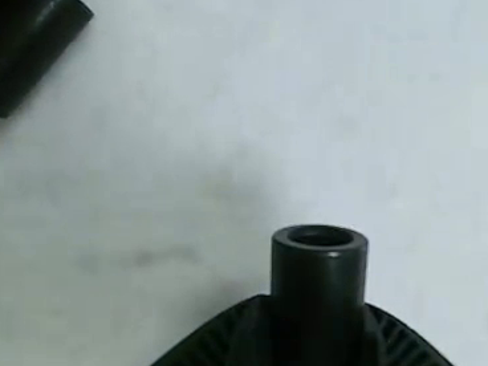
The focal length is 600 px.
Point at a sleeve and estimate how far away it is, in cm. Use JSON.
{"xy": [318, 267], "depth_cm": 11.9}
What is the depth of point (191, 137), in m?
0.155
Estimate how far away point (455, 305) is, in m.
0.156
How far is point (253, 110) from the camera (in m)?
0.155
